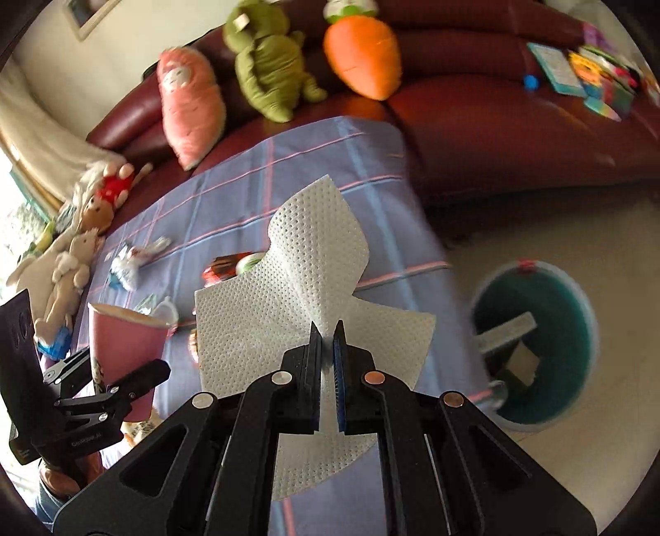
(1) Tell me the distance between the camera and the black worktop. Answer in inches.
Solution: Not in the image
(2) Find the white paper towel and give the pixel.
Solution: x=305, y=297
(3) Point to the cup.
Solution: x=124, y=351
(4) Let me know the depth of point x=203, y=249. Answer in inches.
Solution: 15.5
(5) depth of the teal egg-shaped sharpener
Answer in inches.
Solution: Not in this picture
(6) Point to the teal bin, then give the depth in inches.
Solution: x=536, y=346, 12.5 inches
